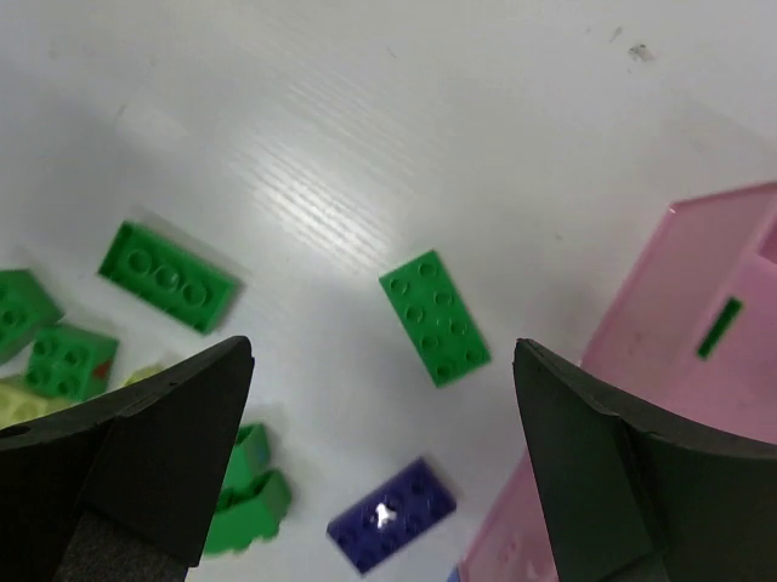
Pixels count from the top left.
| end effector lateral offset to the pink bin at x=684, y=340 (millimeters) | 110 to the right |
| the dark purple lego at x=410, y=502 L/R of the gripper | right |
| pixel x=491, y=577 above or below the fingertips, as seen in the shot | below |
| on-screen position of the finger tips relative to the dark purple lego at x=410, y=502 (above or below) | above |
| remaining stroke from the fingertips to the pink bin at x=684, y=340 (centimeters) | 1.6 |
